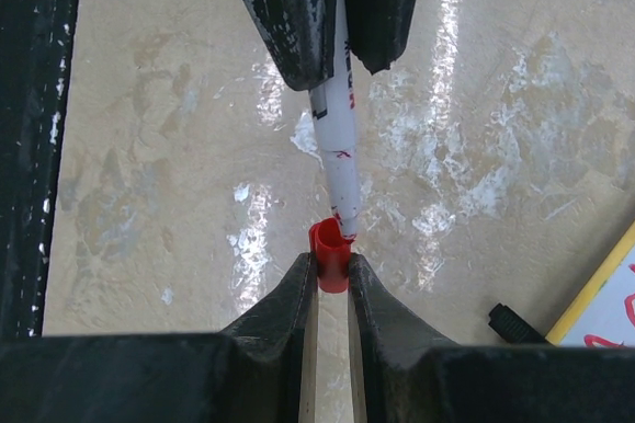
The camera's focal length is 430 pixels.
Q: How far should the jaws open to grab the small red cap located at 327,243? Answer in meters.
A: 0.01
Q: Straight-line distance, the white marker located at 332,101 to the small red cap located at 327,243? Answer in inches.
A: 2
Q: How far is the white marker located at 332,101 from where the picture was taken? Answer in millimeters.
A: 91
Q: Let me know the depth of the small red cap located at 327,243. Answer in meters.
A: 0.14
